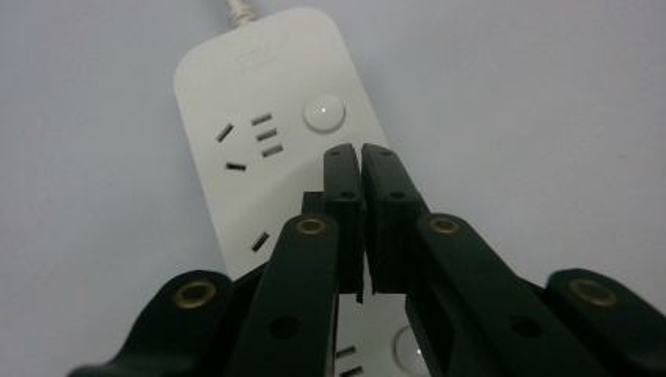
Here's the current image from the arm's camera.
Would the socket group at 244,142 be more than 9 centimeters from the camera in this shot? yes
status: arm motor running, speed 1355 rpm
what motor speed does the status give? 1355 rpm
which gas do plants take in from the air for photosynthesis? carbon dioxide
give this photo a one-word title gripper
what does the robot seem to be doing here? it seems to be reaching toward a power strip, maybe to press a button.
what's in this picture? a black robot gripper is held over a white power strip lying on a plain pale surface.
